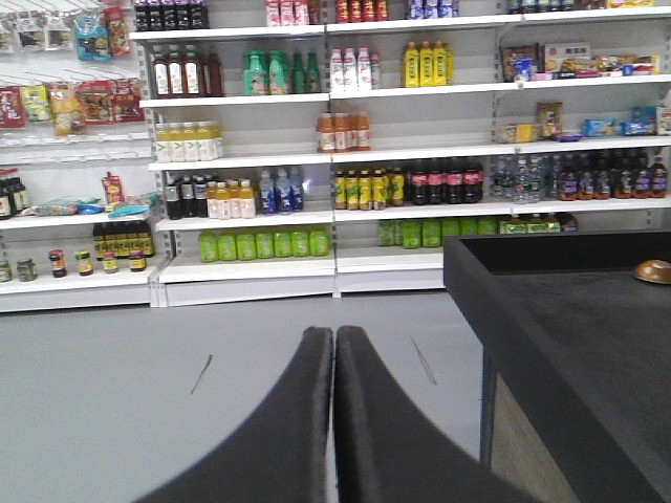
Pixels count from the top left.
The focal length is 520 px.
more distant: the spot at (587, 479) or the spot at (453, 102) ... the spot at (453, 102)
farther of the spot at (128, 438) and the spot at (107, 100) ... the spot at (107, 100)
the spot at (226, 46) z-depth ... 2.66 metres
